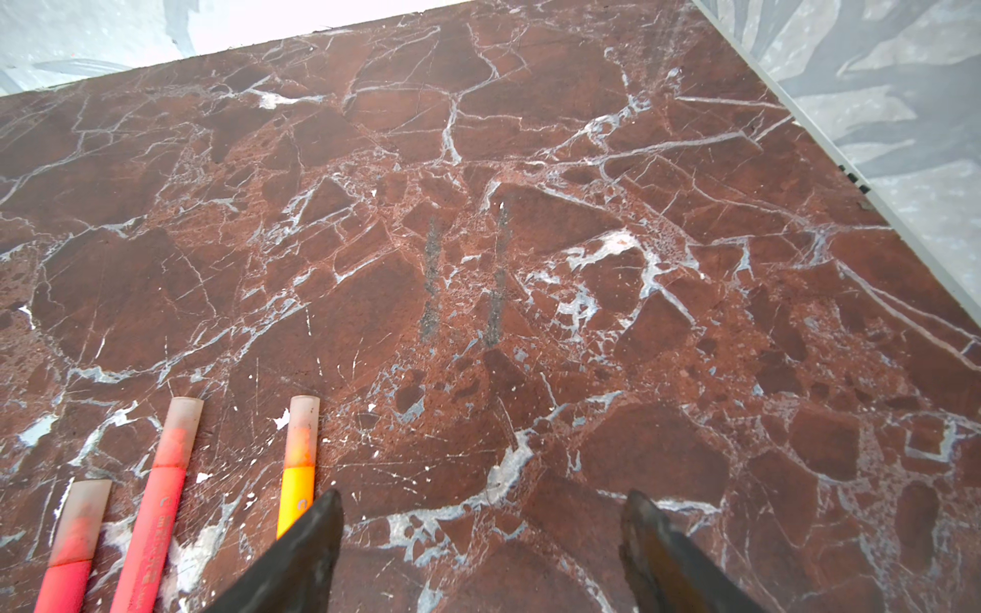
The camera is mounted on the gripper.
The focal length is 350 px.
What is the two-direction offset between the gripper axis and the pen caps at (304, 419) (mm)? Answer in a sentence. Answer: It's 94 mm left and 50 mm down in the gripper's frame.
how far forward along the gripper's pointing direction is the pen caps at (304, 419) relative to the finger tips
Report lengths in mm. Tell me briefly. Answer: Looks like 85 mm.
